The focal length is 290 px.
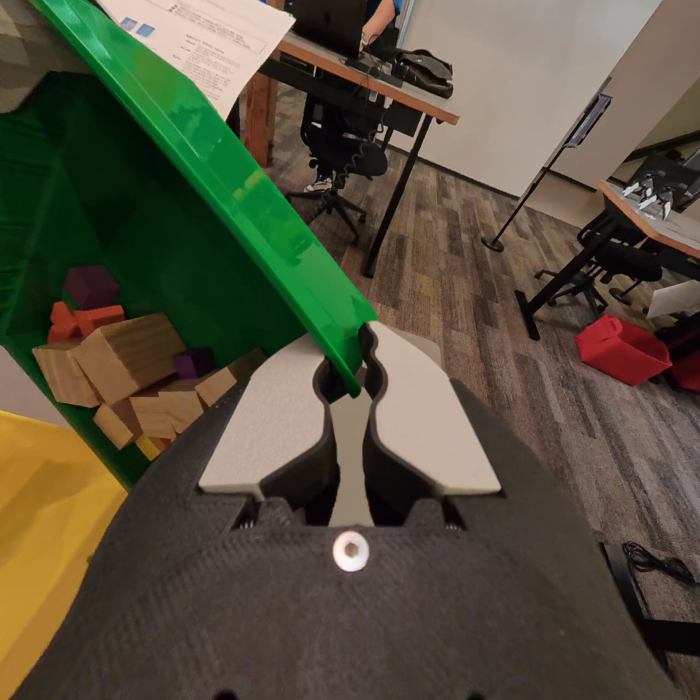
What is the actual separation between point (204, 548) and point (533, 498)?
65mm

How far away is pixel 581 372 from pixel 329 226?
2.11m

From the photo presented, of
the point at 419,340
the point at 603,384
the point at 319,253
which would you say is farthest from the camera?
the point at 603,384

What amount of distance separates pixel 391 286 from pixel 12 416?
191.0 cm

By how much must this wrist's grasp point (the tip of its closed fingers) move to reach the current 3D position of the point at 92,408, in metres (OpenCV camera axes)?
(-0.217, 0.059, 0.103)

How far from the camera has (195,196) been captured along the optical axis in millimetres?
192

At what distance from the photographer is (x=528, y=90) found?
3.29m

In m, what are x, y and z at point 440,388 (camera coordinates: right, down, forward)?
(0.028, 0.012, 0.090)

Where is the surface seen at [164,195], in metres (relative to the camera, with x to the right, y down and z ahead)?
(-0.125, -0.104, 0.198)

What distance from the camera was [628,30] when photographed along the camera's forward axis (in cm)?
288.1

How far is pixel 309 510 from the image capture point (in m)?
0.40

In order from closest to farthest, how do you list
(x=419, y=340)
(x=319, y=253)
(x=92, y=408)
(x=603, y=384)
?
(x=319, y=253) < (x=92, y=408) < (x=419, y=340) < (x=603, y=384)

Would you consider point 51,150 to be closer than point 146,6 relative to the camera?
Yes

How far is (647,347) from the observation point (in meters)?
2.09

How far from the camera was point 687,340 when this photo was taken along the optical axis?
2227 millimetres

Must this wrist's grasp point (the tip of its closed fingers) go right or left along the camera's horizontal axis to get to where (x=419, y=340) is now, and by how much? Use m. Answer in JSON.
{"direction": "right", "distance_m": 0.165}

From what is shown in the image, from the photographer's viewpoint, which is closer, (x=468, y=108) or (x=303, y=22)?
(x=303, y=22)

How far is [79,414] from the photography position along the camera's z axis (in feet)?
0.78

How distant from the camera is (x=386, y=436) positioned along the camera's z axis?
0.245 feet

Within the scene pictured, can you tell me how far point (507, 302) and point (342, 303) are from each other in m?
2.55

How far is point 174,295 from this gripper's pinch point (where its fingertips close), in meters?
0.16

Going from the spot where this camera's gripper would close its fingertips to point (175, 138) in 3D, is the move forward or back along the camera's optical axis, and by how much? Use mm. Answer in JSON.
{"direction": "back", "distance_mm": 38}

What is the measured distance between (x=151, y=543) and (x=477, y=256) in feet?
10.02

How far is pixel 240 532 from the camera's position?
2.03 inches

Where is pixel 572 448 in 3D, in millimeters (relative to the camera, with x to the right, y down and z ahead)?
(1193, 529, 1576)

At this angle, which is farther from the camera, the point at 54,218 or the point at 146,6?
the point at 146,6

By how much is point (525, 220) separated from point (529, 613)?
4.65 meters
